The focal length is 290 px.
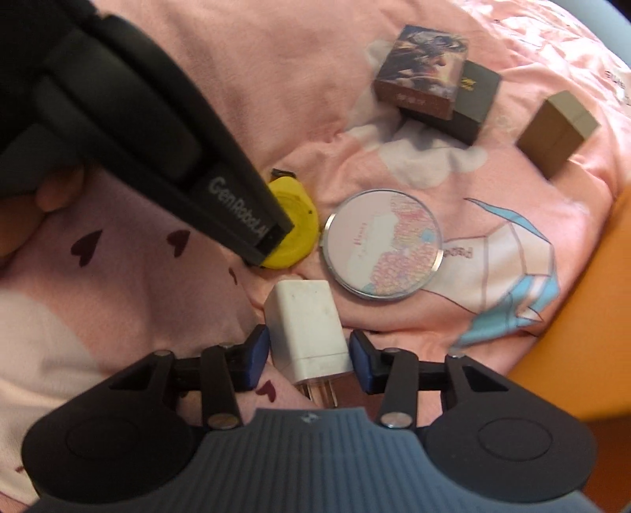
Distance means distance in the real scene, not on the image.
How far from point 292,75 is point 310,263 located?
0.387ft

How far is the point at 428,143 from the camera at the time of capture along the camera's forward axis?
198mm

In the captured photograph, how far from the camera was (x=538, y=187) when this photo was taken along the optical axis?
0.167 meters

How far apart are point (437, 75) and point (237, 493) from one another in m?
0.234

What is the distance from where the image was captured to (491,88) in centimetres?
17.7

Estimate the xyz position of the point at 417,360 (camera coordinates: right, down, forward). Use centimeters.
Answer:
(3.4, 3.1, 8.6)

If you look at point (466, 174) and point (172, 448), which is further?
point (466, 174)

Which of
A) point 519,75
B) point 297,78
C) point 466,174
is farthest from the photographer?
point 519,75

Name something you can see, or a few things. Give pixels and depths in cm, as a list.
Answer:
- white charger plug (310, 329): 12.2 cm

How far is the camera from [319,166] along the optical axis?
7.19 inches

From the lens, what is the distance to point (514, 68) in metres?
0.200

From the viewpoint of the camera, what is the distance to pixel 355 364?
0.111 m

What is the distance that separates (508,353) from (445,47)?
0.224 meters

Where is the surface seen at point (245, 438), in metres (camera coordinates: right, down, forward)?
(-0.013, 0.034, 0.050)

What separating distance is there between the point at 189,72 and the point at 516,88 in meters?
0.289

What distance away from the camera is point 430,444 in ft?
0.153

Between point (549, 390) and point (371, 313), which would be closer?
point (549, 390)

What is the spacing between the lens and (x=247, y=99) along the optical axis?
0.148m
